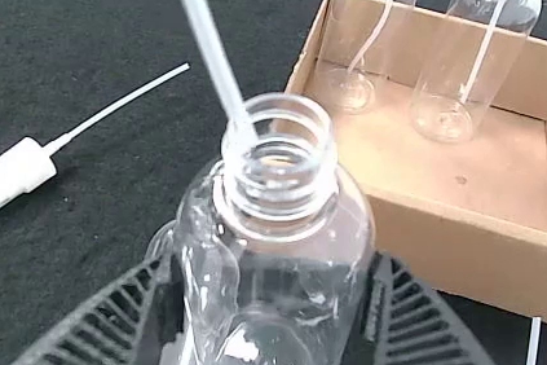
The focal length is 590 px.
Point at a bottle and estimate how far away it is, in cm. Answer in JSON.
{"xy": [276, 231], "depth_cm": 11.0}
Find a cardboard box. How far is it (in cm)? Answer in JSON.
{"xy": [506, 193], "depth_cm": 29.9}
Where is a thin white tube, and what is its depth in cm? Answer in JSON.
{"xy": [537, 321], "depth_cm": 25.5}
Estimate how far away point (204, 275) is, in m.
0.12
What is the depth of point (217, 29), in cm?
37.0
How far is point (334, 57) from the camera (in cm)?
34.3
